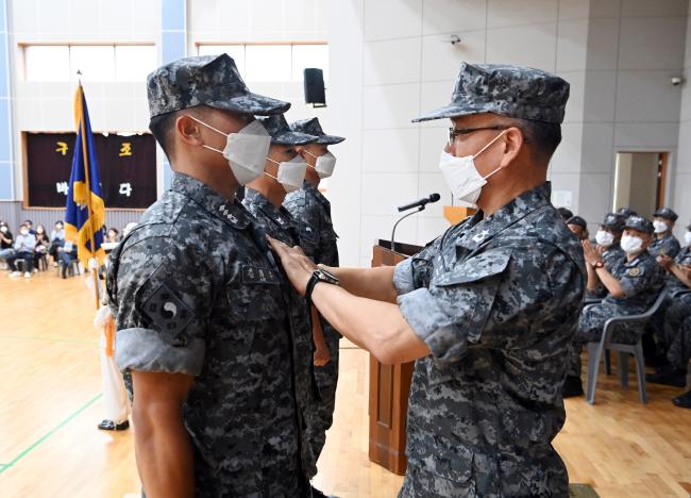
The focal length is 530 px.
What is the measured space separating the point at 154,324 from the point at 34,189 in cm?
1569

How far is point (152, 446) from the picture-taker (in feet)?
3.64

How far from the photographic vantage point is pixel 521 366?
1234 mm

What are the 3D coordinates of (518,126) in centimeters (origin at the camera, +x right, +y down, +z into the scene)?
(42, -30, 128)

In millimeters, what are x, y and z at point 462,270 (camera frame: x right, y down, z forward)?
(253, 47, 1150)

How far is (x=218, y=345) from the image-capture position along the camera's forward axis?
1193 mm

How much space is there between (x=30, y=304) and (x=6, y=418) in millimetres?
4939

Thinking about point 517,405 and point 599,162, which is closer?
point 517,405

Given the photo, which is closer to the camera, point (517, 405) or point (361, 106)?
point (517, 405)

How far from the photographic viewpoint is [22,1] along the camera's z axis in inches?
533

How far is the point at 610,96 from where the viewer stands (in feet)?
21.3

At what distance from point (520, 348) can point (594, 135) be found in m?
6.20

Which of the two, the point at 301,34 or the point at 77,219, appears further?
the point at 301,34

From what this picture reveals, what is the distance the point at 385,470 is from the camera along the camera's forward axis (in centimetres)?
315

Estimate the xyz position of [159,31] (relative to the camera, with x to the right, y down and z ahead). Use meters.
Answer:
(-4.58, -5.36, 13.16)

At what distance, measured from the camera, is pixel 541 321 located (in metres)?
1.16

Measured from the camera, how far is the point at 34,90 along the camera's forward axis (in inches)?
539

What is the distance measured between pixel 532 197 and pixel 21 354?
232 inches

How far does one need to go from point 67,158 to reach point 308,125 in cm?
1316

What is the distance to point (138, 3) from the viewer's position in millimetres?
13297

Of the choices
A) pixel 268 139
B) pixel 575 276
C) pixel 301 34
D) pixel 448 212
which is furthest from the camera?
pixel 301 34

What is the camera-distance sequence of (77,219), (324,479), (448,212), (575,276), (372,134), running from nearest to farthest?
1. (575,276)
2. (324,479)
3. (77,219)
4. (448,212)
5. (372,134)

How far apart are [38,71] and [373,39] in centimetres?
1076
